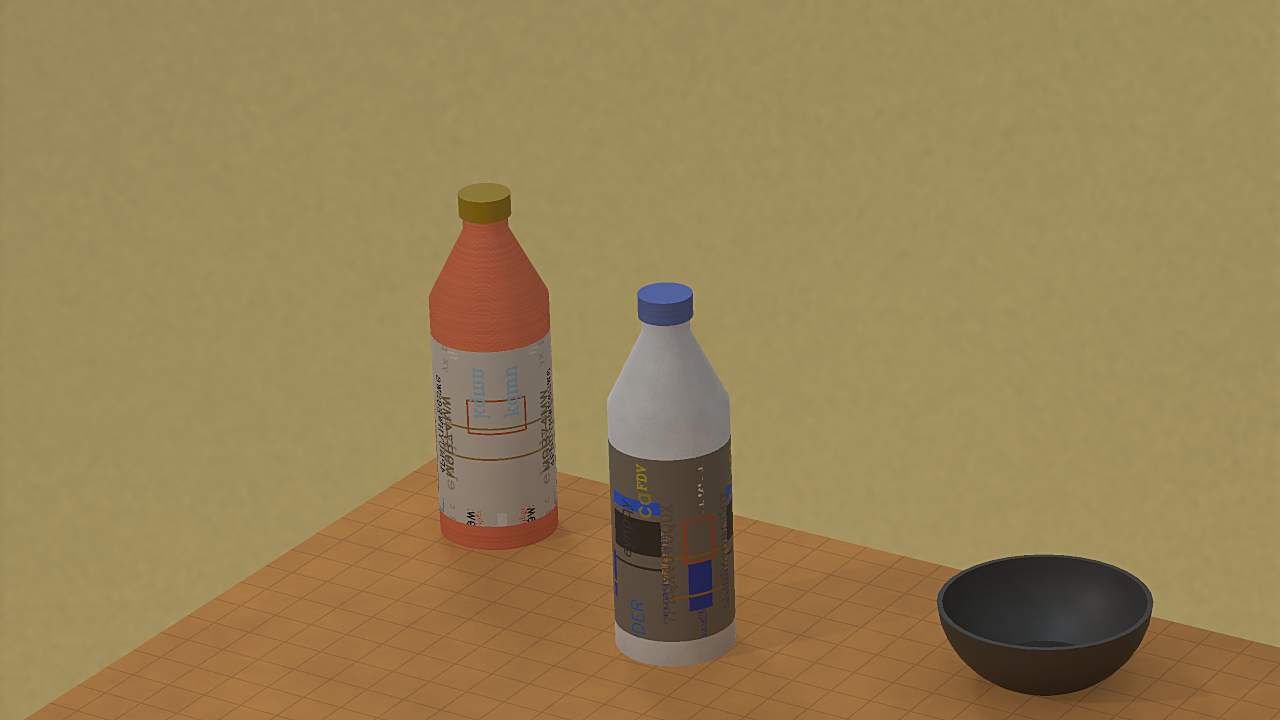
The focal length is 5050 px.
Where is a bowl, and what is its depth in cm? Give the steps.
Pixel: (1045, 621)
Endpoints: (941, 625), (1148, 625)
Size in pixels = 1148 - 941 = 207 px
Physical size ~ 11.1 cm
Distance from the camera = focal length * physical size / size in pixels = 5050 * 11.1 / 207 = 270.8 cm
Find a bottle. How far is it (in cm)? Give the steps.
Pixel: (671, 492)
Endpoints: (664, 282), (676, 665)
Size in pixels = sqrt((676 - 664)**2 + (665 - 282)**2) = 383 px
Physical size ~ 21.5 cm
Distance from the camera = focal length * physical size / size in pixels = 5050 * 21.5 / 383 = 283.5 cm
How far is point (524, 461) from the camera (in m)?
2.901
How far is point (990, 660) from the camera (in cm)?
269.9
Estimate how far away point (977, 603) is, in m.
2.777
